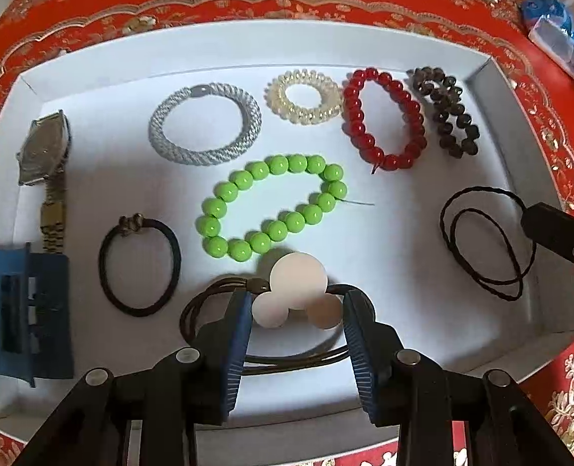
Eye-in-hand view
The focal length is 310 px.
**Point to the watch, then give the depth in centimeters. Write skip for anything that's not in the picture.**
44,149, 13 cm

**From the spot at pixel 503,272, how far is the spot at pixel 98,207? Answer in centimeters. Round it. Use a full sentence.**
The spot at pixel 503,272 and the spot at pixel 98,207 sit about 23 cm from each other.

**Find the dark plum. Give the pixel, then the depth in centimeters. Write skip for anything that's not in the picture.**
skip

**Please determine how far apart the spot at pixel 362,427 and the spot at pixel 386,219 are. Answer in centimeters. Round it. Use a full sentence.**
The real-world distance between the spot at pixel 362,427 and the spot at pixel 386,219 is approximately 10 cm.

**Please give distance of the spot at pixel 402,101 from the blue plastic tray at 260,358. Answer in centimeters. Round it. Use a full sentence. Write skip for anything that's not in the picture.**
skip

